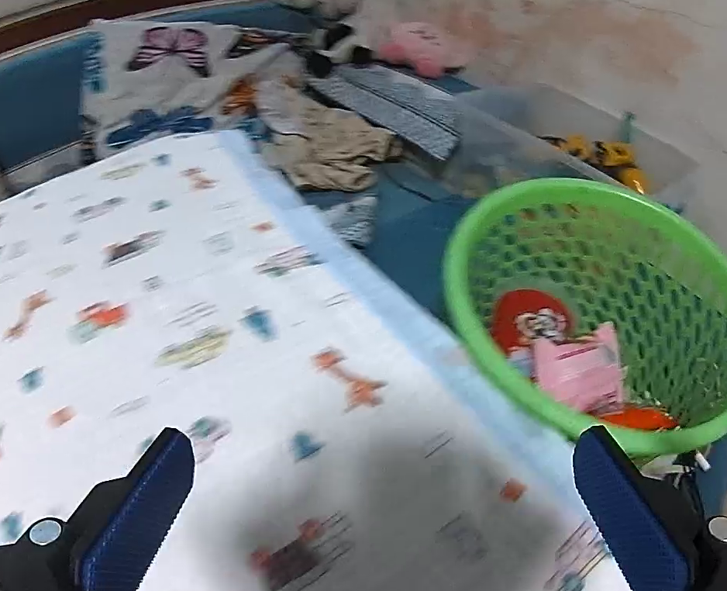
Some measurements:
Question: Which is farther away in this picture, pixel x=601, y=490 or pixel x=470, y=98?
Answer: Pixel x=470, y=98.

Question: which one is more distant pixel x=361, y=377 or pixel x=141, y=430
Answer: Pixel x=361, y=377.

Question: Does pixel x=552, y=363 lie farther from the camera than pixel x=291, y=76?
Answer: Nope.

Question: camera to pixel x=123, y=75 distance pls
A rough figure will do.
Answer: Approximately 922 mm.

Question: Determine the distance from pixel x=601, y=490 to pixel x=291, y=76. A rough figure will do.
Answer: Approximately 1261 mm.

